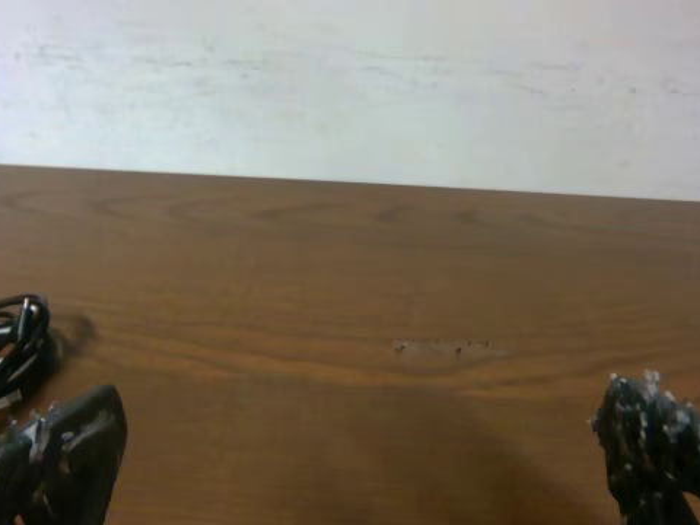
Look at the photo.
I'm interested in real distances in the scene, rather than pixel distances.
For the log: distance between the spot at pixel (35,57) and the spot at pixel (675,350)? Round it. 73 centimetres
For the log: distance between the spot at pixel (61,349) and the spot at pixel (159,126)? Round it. 34 centimetres
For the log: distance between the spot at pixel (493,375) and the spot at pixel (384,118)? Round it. 35 centimetres
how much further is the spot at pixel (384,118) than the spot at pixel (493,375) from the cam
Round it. 24 centimetres
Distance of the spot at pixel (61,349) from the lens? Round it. 34 centimetres
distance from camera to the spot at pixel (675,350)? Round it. 35 centimetres
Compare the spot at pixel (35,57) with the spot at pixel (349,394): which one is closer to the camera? the spot at pixel (349,394)
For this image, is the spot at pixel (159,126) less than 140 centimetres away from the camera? yes
